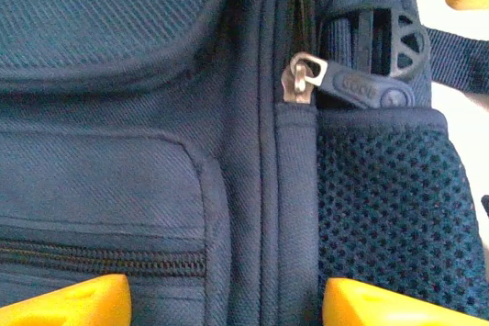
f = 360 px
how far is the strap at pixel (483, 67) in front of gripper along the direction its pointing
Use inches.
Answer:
3.4 inches ahead.
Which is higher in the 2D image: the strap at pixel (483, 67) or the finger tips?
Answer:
The strap at pixel (483, 67) is higher in the 2D image.
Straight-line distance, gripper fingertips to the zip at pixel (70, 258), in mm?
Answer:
Roughly 49 millimetres.
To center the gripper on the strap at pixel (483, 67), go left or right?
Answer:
That's right.
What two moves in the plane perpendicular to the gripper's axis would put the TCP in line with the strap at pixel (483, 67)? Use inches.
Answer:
You'd move 4.3 inches right and 1.7 inches up.
